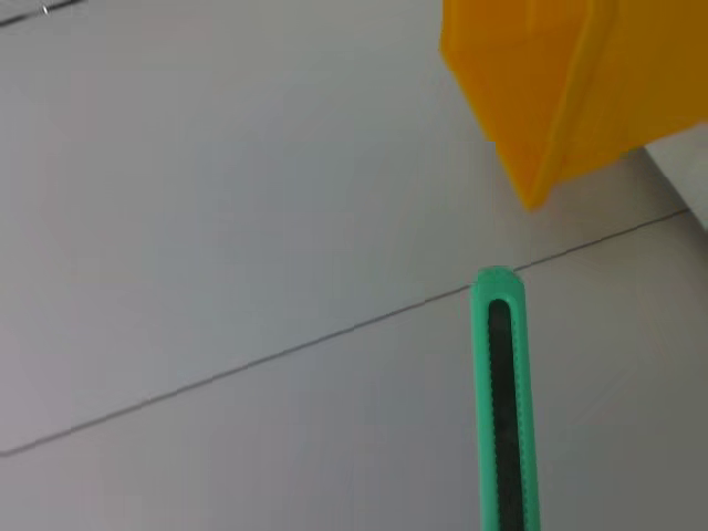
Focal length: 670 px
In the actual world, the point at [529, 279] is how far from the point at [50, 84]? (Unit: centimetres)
~43.3 centimetres
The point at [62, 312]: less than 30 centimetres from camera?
no
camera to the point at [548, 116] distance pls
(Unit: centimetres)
~42.4 centimetres
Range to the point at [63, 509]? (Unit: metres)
~0.418 metres
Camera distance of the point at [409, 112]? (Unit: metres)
~0.541 metres
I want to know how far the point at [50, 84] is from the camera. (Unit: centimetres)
~58.7 centimetres
